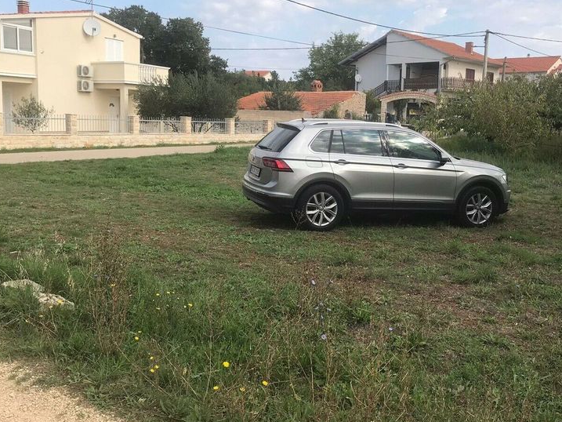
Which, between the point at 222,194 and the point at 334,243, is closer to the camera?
the point at 334,243

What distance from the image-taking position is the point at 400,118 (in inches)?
1987

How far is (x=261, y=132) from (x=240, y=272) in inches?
1164

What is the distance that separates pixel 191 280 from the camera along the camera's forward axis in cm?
565

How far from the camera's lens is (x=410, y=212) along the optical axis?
8650 millimetres

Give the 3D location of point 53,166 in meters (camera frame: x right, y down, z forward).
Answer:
(-6.19, -1.22, 16.31)

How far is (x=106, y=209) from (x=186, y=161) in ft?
29.2

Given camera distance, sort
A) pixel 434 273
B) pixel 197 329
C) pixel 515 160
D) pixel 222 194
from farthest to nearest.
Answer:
pixel 515 160, pixel 222 194, pixel 434 273, pixel 197 329

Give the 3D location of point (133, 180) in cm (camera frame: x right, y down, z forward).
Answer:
(-335, -69, 1353)

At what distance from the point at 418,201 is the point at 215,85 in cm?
2519

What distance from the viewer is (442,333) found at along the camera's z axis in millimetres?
4406

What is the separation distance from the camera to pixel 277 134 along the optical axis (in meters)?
8.81

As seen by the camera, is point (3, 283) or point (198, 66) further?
point (198, 66)

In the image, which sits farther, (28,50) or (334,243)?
(28,50)

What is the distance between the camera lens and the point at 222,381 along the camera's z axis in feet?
11.5

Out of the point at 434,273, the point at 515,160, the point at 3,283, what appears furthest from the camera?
the point at 515,160

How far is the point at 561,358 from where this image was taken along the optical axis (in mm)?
3964

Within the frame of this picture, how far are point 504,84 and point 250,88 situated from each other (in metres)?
52.7

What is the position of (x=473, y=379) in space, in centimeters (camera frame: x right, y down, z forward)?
(122, 107, 368)

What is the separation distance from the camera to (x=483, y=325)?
4.62 meters

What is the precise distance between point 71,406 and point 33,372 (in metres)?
0.57

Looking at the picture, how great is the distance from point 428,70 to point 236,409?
54.6m

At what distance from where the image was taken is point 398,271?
20.2ft
